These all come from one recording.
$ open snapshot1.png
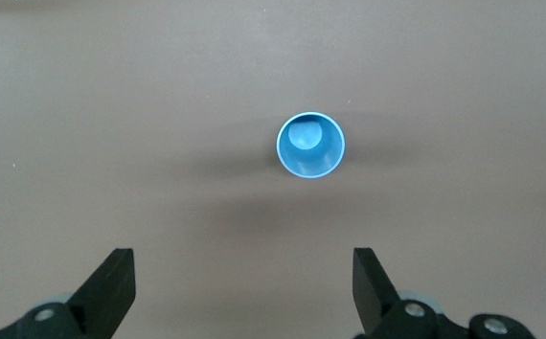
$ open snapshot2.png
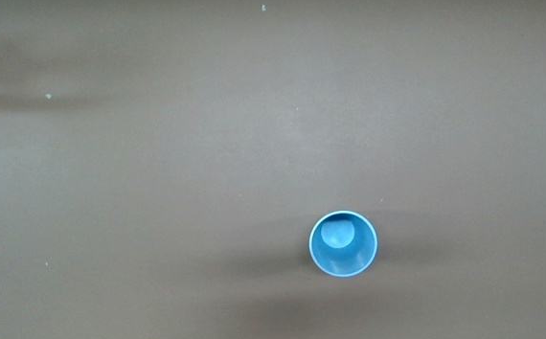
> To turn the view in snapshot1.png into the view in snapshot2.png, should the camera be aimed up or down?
up
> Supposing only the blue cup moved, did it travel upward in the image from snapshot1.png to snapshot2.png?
no
